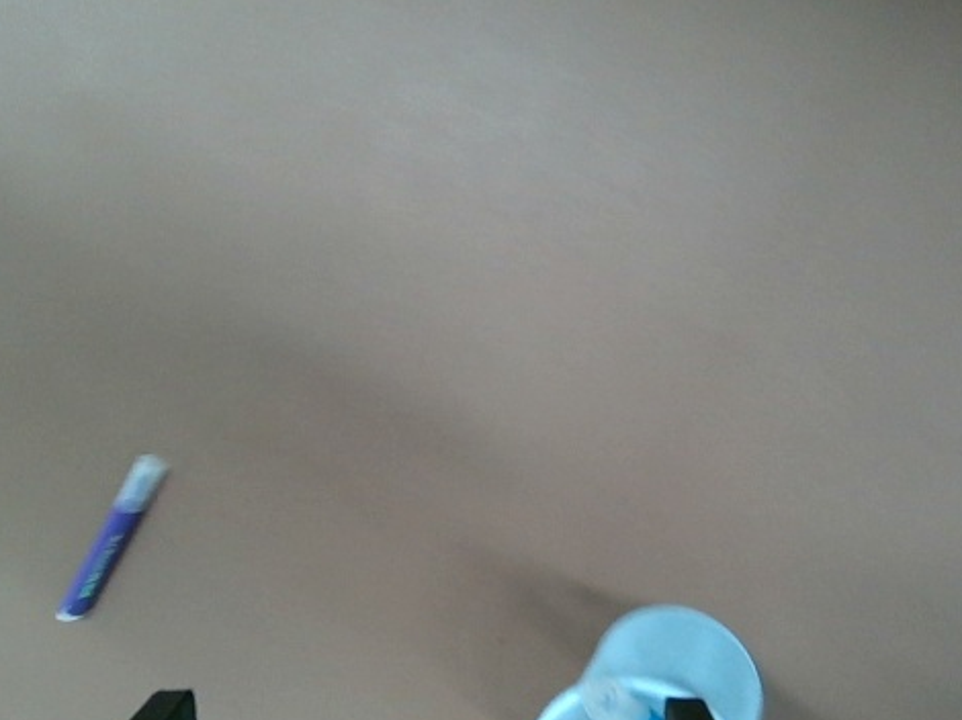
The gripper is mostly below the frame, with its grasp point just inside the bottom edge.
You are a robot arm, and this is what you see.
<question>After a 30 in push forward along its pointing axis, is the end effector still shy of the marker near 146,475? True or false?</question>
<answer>False.</answer>
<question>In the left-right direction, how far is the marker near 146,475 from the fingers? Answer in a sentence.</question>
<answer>With respect to the gripper tips, the lateral displacement of the marker near 146,475 is 0.195 m to the left.</answer>
